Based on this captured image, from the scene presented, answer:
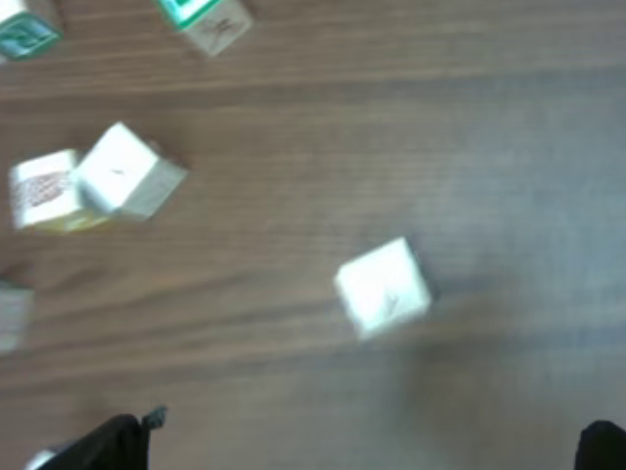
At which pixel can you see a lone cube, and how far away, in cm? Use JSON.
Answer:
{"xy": [383, 287], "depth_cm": 23.4}

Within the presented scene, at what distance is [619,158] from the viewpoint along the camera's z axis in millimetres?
240

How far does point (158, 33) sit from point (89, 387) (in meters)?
0.18

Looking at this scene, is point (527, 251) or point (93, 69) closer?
point (527, 251)

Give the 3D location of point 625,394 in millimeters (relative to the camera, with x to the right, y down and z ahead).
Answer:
(128, 66, 228)

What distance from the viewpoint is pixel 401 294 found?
232 mm

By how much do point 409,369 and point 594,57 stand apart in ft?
0.53

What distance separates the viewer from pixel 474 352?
0.814 ft

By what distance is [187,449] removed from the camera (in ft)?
0.93

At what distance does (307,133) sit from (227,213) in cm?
5.5

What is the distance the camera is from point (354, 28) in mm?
284

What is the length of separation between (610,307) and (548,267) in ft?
0.10

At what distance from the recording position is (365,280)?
0.24 metres

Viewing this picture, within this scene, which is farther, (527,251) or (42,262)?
(42,262)

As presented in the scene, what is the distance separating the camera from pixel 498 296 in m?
0.25

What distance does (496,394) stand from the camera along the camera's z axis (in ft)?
0.80

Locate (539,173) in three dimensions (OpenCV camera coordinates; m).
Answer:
(0.100, -0.027, 0.249)

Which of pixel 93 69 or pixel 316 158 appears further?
pixel 93 69
